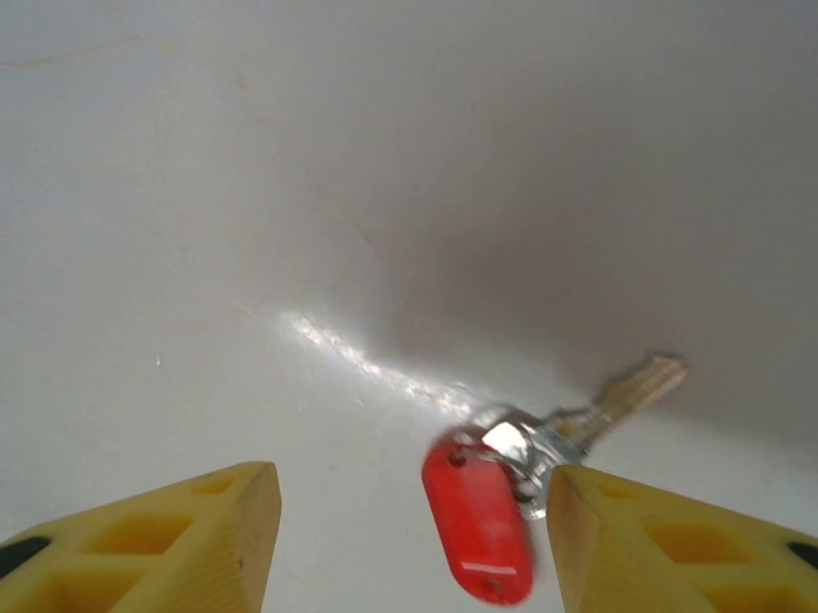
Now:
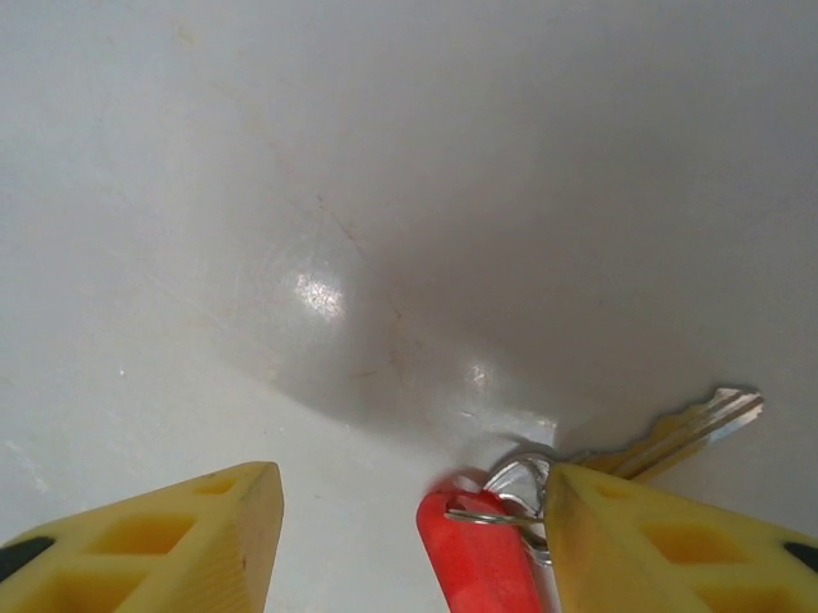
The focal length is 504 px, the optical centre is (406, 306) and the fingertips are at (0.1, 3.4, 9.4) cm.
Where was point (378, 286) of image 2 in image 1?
[389, 280]
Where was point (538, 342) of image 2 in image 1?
[520, 324]
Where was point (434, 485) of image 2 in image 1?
[437, 442]
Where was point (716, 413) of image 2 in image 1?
[653, 377]
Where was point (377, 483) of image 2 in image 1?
[387, 449]
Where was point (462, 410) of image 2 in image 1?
[460, 382]
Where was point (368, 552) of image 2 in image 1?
[378, 514]
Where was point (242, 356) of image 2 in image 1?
[270, 344]
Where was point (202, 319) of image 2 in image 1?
[237, 313]
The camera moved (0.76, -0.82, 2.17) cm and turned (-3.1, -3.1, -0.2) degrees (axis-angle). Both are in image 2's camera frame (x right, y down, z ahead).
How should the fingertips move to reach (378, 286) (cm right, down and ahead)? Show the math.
In image 1: (389, 280)
Lens distortion: small
Corrected for the turn = (389, 280) rotated by (3.1, 3.1, 0.2) degrees = (416, 253)
Shift in x = 416 - 378 = 38 px
Pixels from centre = 416 - 406 = 10 px
Depth = (focal length * move right - pixels from centre * move ahead) / shift = (504 * 0.76 - 10 * 2.17) / 38 = (383.04 - 21.7) / 38 = 361.34 / 38 = 9.5 cm
Right of the camera = (x - centre x) * depth / focal length = (378 - 406) * 9.5 / 504 = -0.5 cm
Down from the camera = (y - centre y) * depth / focal length = (286 - 306) * 9.5 / 504 = -0.4 cm
From the fingertips = (right, down, depth) - fingertips = (-0.5, -0.4, 9.5) - (0.1, 3.4, 9.4) = (-0.6, -3.8, 0.1) cm
Would closing now pinch that exact spot? no
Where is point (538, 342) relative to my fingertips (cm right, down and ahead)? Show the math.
In image 1: (520, 324)
Lens distortion: small
Corrected for the turn = (520, 324) rotated by (3.1, 3.1, 0.2) degrees = (549, 297)
Shift in y = 297 - 342 = -45 px
Pixels from centre = 297 - 306 = -9 px
Depth = (focal length * move down - pixels from centre * move ahead) / shift = (504 * (-0.82) - (-9) * 2.17) / (-45) = (-413.28 - (-19.53)) / (-45) = -393.75 / (-45) = 8.8 cm
Right of the camera = (x - centre x) * depth / focal length = (538 - 406) * 8.8 / 504 = 2.3 cm
Down from the camera = (y - centre y) * depth / focal length = (342 - 306) * 8.8 / 504 = 0.6 cm
From the fingertips = (right, down, depth) - fingertips = (2.3, 0.6, 8.8) - (0.1, 3.4, 9.4) = (2.2, -2.8, -0.6) cm
Would closing now pinch that exact spot? no
